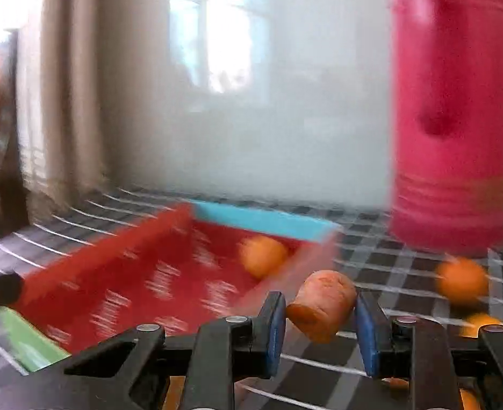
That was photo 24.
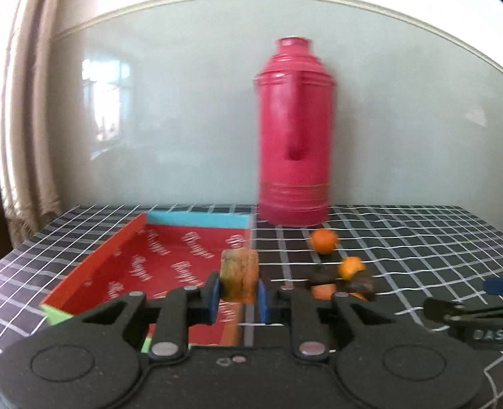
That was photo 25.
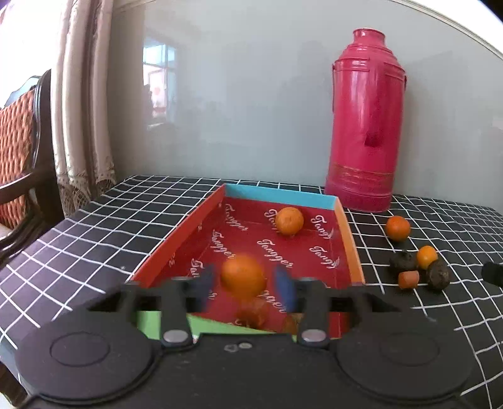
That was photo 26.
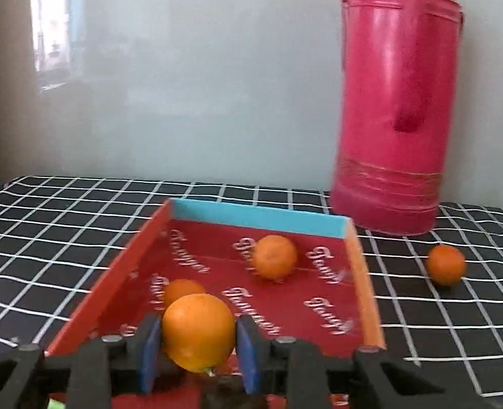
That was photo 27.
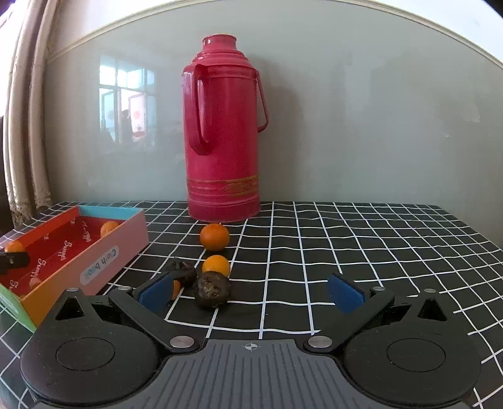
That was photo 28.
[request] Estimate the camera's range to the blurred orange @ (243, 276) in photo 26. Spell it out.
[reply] Thirteen centimetres.
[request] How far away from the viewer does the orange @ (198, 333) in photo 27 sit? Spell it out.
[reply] Thirteen centimetres.
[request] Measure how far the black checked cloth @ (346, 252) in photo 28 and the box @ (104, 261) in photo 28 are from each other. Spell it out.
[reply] Thirty-two centimetres.
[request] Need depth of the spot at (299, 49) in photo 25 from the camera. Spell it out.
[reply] Forty centimetres.
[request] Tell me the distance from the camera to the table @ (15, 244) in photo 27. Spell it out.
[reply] Thirty-six centimetres.
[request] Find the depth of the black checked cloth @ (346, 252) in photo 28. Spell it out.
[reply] Thirty-two centimetres.
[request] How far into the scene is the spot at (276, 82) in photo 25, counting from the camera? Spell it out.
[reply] Thirty-nine centimetres.
